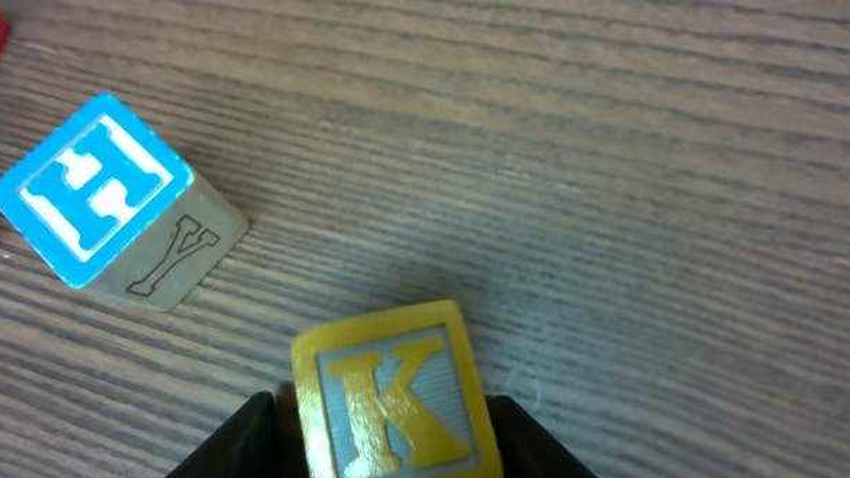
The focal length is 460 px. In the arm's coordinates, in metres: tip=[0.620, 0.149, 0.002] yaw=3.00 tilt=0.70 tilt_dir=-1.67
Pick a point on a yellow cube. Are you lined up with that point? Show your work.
Yellow cube: pixel (398, 433)
Where the gripper would land if it went straight down: (395, 418)
Gap right in the image ≈ 0.001 m
Gap up in the image ≈ -0.001 m
Image right, in the arm's axes = (cos(yaw), sin(yaw)) = (cos(3.00), sin(3.00)) = (-0.990, 0.141)
Image up, in the arm's axes = (-sin(yaw), cos(yaw)) = (-0.141, -0.990)
Move = gap right × image right + gap up × image up = 0.001 × (-0.990, 0.141) + (-0.001) × (-0.141, -0.990) = (-0.001, 0.001) m
New position = tip + move = (0.620, 0.149) + (-0.001, 0.001) = (0.619, 0.150) m
Length of the move = √((-0.001)² + 0.001²) = 0.001 m
Lined up (within 0.02 m)? 0.001 < 0.02, so yes
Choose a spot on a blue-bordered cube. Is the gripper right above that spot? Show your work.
Blue-bordered cube: pixel (121, 217)
Where the gripper would land if it went straight down: (395, 418)
Gap right in the image ≈ -0.051 m
Gap up in the image ≈ 0.036 m
Image right, in the arm's axes = (cos(yaw), sin(yaw)) = (cos(3.00), sin(3.00)) = (-0.990, 0.141)
Image up, in the arm's axes = (-sin(yaw), cos(yaw)) = (-0.141, -0.990)
Move = gap right × image right + gap up × image up = -0.051 × (-0.990, 0.141) + 0.036 × (-0.141, -0.990) = (0.045, -0.043) m
New position = tip + move = (0.620, 0.149) + (0.045, -0.043) = (0.665, 0.106) m
Length of the move = √(0.045² + (-0.043)²) = 0.062 m
Lined up (within 0.02 m)? 0.062 ≥ 0.02, so no
